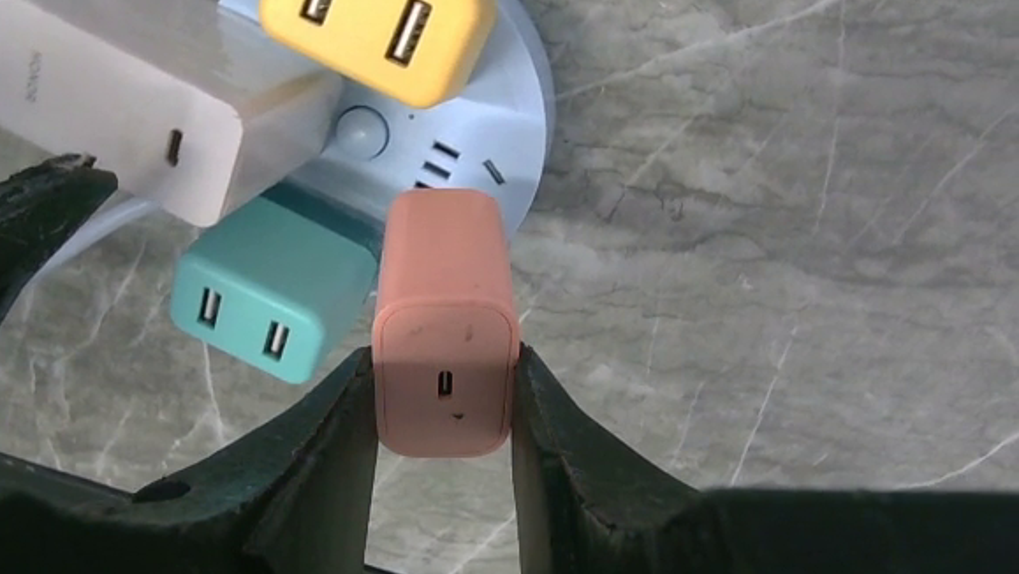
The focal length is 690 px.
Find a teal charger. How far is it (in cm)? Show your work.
Position in the image: (273, 286)
Opposite edges: (200, 238), (356, 316)
Size in the image = √((356 - 200)² + (316 - 238)²) = 174 px
Physical size ≈ 4.2 cm
Distance from the camera = focal length × physical size / size in the image = 690 × 4.2 / 174 = 16.7 cm
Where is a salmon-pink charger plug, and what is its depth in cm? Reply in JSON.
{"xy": [446, 324], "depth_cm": 12.6}
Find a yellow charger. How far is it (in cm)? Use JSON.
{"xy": [352, 0], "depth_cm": 12.9}
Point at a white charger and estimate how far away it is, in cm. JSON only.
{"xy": [152, 80], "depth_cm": 13.3}
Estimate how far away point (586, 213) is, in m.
0.218
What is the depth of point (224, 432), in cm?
28.8
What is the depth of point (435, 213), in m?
0.149
